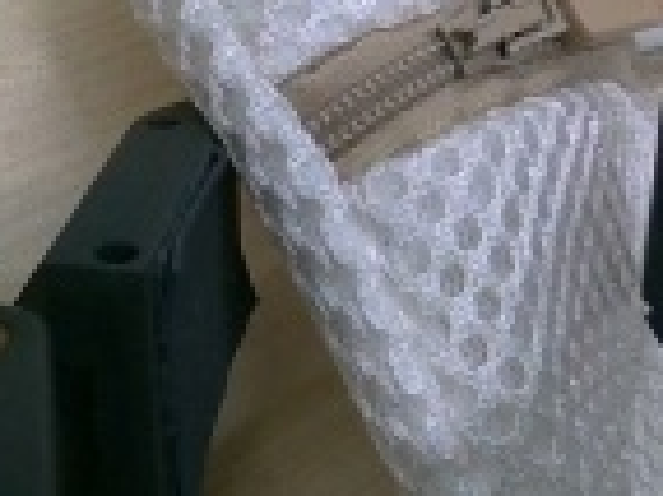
Report the depth value at the spot at (433, 20). Use m. Leave out the unit. 0.100
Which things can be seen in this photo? A white mesh fabric item with a beige zipper and dark gripper parts are visible.
Along the viewing direction, how far away is the spot at (178, 363) (m)? Leave out the unit. 0.080
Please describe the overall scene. A white mesh item with a beige zipper lies on a light brown surface that looks like wood. A dark, angular gripper part with round holes is on the left, and a little of another dark part shows at the right edge. The image is somewhat blurry.
Which is closer to where the photo was taken from, the beige zipper slider at (563, 2) or the spot at (108, 20)? beige zipper slider at (563, 2)
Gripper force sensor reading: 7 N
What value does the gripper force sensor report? The gripper force sensor reports 7 N.
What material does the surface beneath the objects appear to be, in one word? Wood
The spot at (391, 76) — depth (m)? Leave out the unit. 0.098
